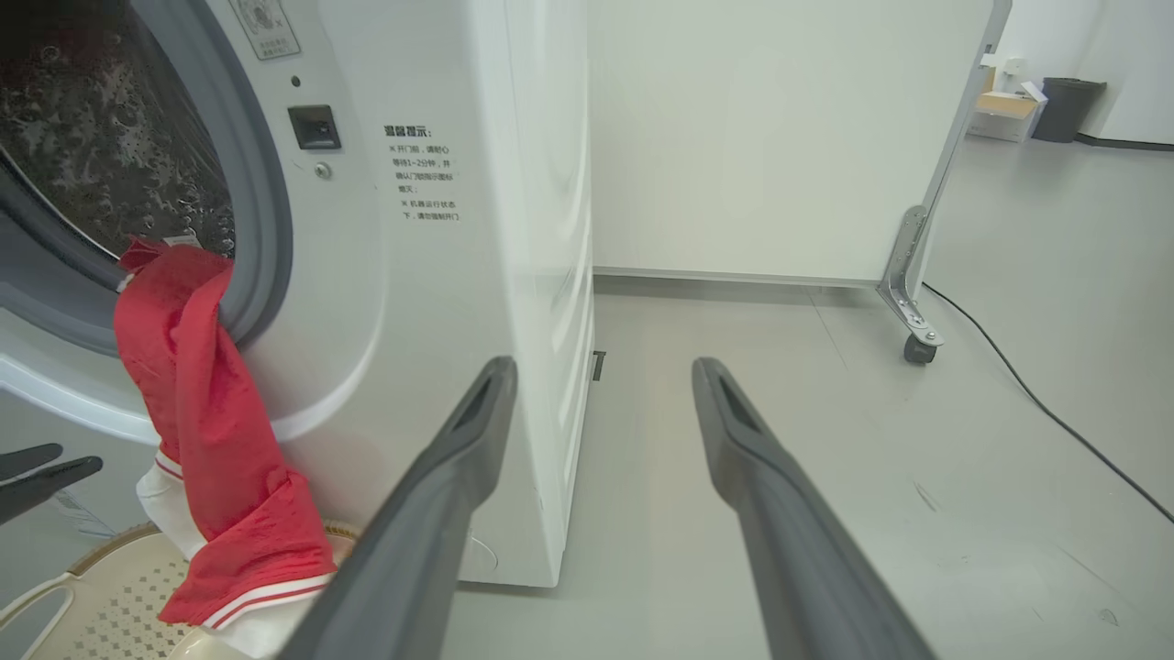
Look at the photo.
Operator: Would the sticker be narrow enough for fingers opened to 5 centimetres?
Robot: yes
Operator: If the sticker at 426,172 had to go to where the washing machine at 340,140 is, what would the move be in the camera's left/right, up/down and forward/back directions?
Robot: 4.7 centimetres to the left; 2.0 centimetres up; 0.9 centimetres forward
